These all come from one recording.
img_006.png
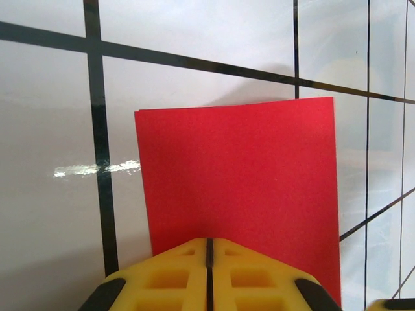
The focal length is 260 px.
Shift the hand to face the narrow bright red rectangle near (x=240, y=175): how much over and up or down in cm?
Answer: right by 1.2 cm, then up by 2.0 cm
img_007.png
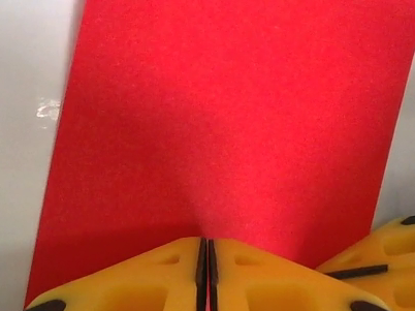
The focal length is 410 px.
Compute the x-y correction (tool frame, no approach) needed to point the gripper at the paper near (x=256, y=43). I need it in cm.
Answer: right by 1.2 cm, then up by 4.1 cm
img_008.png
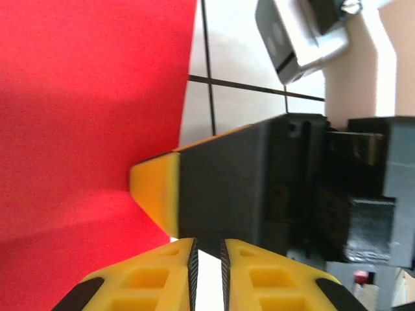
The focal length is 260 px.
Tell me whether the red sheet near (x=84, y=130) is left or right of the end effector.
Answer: left
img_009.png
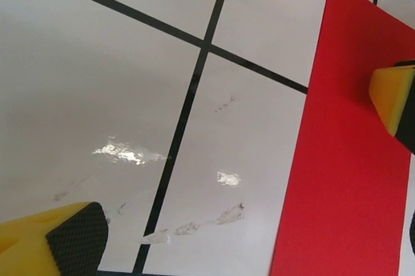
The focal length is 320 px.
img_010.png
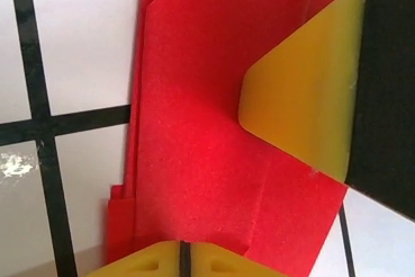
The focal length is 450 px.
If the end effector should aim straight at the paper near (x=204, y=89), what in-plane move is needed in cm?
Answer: right by 0.5 cm, then up by 2.7 cm
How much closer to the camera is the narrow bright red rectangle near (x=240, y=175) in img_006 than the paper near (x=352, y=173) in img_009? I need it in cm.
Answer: 8.2 cm
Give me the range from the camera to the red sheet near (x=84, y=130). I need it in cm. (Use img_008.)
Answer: around 11.5 cm
